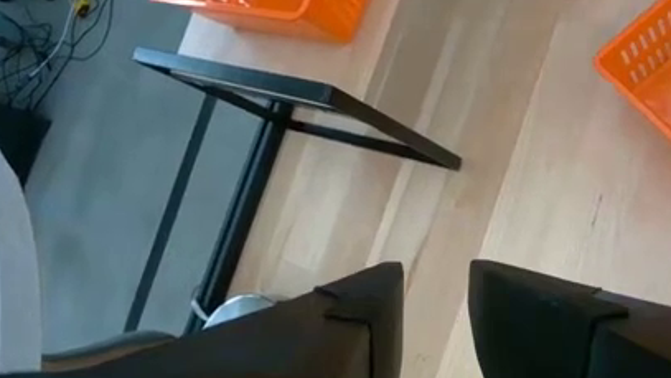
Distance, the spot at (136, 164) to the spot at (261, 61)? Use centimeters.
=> 192.3
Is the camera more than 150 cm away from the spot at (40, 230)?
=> yes
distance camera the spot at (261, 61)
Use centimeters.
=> 37.0
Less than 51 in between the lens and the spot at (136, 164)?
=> no
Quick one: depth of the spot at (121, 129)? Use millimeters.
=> 2270
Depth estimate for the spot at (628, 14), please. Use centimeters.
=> 37.4
